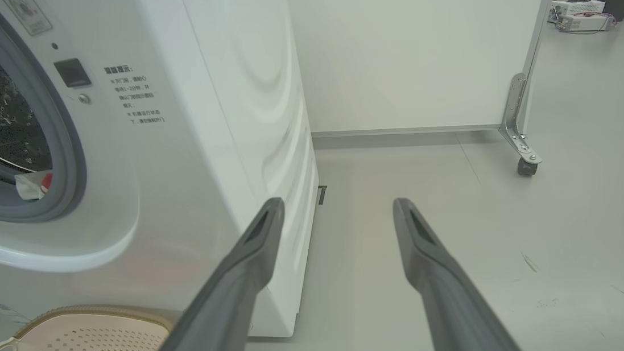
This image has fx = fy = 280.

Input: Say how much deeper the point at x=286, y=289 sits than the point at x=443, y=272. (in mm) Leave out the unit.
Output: 381
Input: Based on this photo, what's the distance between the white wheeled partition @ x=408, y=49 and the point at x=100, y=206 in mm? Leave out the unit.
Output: 783
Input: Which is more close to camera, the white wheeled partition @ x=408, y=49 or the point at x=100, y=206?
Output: point at x=100, y=206
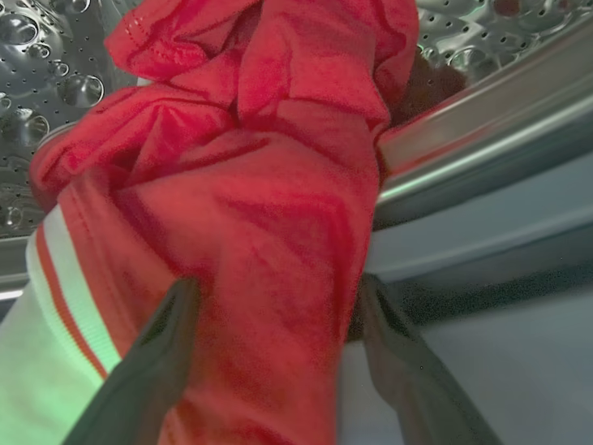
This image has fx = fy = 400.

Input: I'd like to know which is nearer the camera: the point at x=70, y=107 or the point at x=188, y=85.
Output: point at x=188, y=85
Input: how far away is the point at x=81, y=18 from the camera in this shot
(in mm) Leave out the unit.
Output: 243
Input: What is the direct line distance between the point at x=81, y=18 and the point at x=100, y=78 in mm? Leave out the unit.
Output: 42
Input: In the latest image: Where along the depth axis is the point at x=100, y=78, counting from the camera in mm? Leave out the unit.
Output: 239
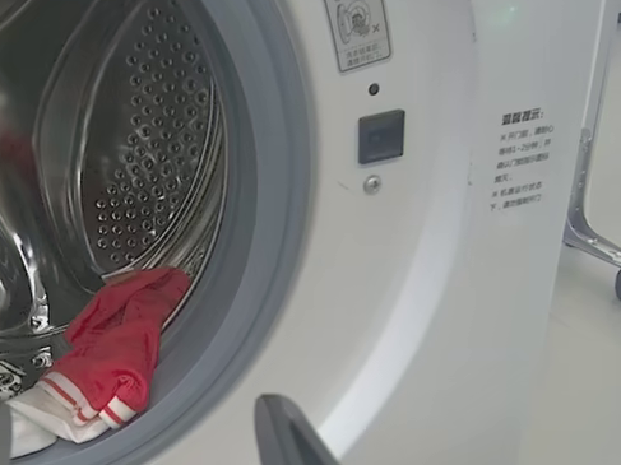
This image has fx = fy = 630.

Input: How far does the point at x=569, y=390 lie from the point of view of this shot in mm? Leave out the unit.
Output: 1063
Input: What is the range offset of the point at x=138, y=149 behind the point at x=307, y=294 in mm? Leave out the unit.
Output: 287
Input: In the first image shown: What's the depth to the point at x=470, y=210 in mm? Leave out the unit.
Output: 693
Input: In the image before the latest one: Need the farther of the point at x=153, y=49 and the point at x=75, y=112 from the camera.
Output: point at x=75, y=112
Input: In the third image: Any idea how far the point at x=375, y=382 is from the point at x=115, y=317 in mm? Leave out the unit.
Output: 209
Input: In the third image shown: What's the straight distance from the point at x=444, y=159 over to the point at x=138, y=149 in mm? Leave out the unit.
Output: 379
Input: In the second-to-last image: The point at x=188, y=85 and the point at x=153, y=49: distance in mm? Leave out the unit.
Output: 20
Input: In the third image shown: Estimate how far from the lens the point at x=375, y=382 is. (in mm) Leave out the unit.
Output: 363
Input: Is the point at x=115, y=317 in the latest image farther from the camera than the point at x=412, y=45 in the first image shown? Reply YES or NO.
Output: NO.
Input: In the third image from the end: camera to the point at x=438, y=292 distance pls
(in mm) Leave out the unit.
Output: 70
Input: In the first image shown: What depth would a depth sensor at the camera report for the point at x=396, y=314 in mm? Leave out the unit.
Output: 502
